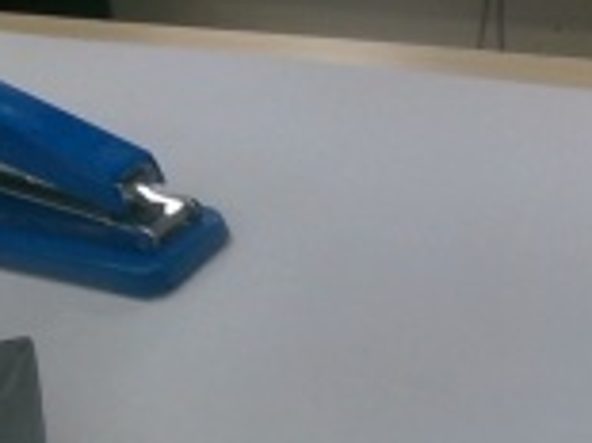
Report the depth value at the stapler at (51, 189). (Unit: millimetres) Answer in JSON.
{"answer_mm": 305}
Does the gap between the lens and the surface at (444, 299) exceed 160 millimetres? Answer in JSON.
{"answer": true}
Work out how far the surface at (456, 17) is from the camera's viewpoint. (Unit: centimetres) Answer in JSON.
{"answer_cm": 154.1}
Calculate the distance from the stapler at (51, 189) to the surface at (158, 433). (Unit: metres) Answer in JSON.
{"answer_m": 0.118}
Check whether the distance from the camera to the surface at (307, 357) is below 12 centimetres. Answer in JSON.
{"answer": false}
